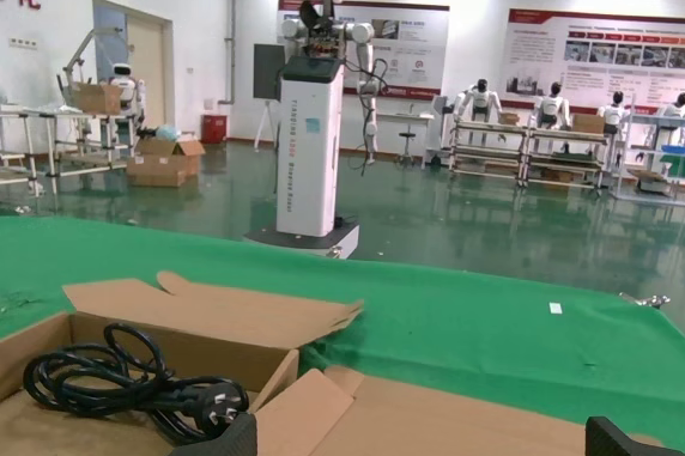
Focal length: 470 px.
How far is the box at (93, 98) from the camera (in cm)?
449.1
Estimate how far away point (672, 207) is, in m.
5.335
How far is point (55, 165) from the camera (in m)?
4.650
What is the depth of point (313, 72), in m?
2.413
